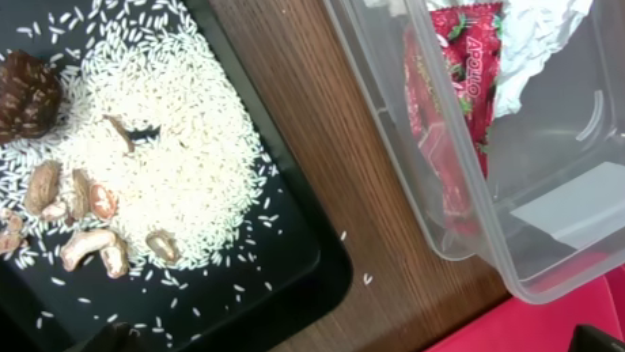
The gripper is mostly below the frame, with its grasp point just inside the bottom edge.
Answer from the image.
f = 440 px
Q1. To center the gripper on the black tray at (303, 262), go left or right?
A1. left

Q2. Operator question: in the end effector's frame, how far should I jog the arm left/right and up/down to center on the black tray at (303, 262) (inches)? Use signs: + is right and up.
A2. (-1.4, -3.6)

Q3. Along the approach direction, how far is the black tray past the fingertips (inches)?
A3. 6.4

